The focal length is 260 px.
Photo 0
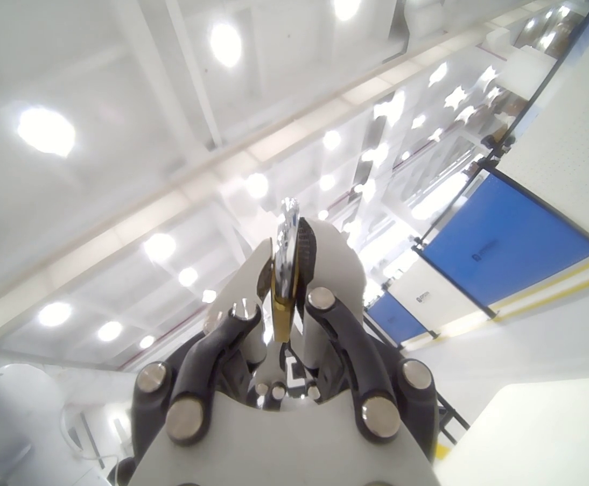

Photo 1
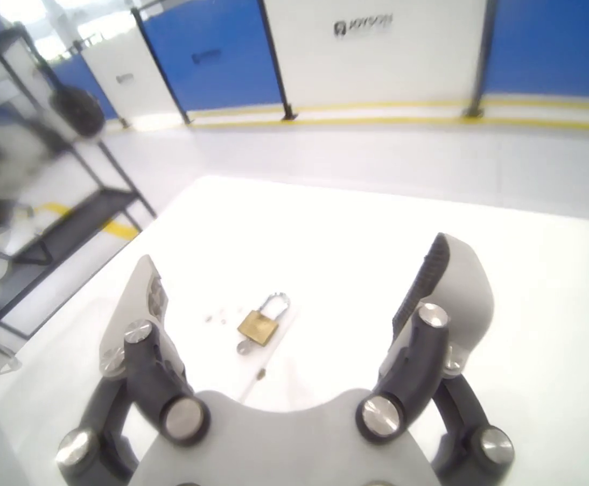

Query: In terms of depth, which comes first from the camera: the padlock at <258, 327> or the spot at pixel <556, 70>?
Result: The padlock at <258, 327>.
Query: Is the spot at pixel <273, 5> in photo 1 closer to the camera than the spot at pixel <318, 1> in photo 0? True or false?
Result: True.
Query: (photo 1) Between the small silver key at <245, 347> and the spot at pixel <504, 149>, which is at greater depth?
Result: The spot at pixel <504, 149>.
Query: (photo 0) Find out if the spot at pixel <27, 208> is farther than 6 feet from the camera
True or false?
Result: True.
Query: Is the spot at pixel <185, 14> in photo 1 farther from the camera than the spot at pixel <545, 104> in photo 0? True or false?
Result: True.
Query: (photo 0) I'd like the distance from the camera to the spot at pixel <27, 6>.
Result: 4.9 feet.
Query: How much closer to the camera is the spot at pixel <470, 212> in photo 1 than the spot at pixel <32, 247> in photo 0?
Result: 7.1 feet.
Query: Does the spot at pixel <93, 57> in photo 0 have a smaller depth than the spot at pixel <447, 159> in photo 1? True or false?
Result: False.
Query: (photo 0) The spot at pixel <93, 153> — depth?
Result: 8.0 feet.
